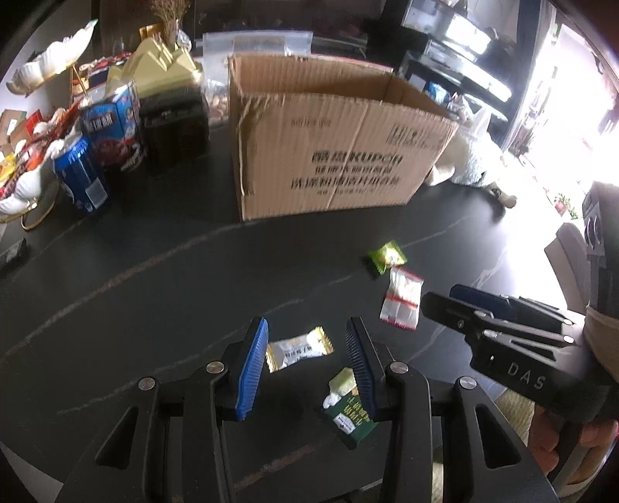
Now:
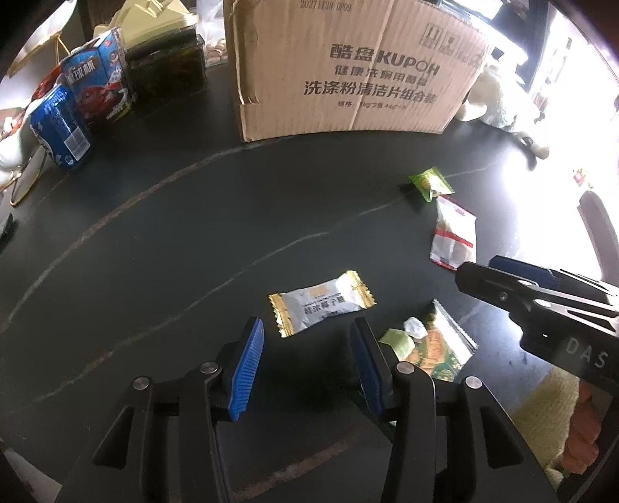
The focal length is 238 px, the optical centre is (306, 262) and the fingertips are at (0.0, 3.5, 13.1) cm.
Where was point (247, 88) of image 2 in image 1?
[247, 183]
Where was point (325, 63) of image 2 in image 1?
[307, 164]
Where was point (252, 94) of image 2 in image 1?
[251, 188]
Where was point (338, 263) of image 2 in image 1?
[309, 322]
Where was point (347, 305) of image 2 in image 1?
[313, 352]
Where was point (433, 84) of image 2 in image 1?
[397, 170]
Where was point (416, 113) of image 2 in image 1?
[382, 192]
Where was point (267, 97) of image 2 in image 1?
[263, 190]
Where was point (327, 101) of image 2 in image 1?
[308, 192]
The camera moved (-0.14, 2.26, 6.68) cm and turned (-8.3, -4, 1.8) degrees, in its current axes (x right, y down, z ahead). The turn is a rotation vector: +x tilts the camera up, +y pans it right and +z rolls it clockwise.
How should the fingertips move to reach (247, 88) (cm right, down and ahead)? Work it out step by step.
Match in image 1: (247, 183)
Lens distortion: too large to triangulate
Depth by eye: about 13.1 cm
Right of the camera: about -4.2 cm
Down from the camera: about -12.4 cm
From the fingertips = (right, down, depth) - fingertips = (-4.2, -12.4, 13.1) - (0.0, 3.5, 13.1) = (-4.2, -15.9, 0.0) cm
Between the fingers? no
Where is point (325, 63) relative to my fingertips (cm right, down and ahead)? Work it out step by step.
Match in image 1: (307, 164)
Lens distortion: too large to triangulate
Depth by eye: about 12.4 cm
Right of the camera: about 1.3 cm
Down from the camera: about -14.1 cm
From the fingertips = (right, down, depth) - fingertips = (1.3, -14.1, 12.4) - (0.0, 3.5, 13.1) = (1.3, -17.6, -0.7) cm
Between the fingers? no
